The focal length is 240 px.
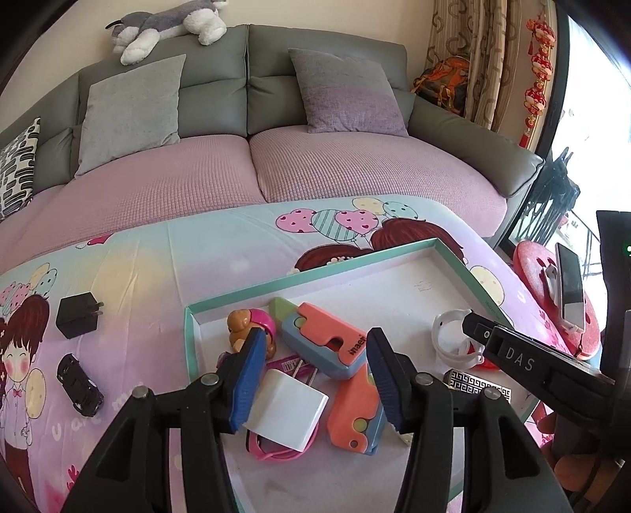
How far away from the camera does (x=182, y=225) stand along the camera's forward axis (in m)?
0.309

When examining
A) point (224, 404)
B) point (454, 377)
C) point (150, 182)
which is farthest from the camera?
point (150, 182)

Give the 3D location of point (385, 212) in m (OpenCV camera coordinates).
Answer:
(0.110, -0.092, 0.360)

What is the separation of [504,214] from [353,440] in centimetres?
89.5

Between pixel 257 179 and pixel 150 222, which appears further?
pixel 257 179

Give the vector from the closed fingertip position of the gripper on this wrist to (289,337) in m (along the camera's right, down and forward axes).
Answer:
(-0.019, 0.016, 0.053)

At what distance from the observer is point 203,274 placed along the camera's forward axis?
0.815ft

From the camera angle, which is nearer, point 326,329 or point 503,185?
point 326,329

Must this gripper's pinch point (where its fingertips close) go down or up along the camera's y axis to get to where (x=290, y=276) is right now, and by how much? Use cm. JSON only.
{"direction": "up", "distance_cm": 3.1}

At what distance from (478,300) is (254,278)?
0.255 m

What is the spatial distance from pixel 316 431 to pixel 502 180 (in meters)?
0.903

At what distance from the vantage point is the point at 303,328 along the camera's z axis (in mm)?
184

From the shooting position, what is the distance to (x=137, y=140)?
51.3 cm

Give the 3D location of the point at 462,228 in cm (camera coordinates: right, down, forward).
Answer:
(25.2, -7.4, 35.4)

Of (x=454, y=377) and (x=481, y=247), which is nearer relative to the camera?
(x=454, y=377)

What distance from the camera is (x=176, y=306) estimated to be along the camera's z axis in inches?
8.58

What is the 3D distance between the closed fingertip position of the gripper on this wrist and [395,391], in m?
0.064

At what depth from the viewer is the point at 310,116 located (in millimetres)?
667

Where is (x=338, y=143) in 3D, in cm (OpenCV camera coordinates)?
(6.5, -35.0, 59.3)

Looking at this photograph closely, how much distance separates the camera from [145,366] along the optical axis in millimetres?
171

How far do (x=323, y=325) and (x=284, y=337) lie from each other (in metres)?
0.033

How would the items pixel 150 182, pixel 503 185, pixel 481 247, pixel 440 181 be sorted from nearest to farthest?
pixel 481 247 < pixel 150 182 < pixel 440 181 < pixel 503 185

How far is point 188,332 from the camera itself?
0.571ft

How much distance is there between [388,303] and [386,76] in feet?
3.750

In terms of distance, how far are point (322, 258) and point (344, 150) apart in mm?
402

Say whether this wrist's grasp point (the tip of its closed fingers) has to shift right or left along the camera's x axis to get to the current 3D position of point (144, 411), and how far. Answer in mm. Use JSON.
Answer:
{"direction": "left", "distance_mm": 55}

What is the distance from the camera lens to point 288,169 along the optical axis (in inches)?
18.86
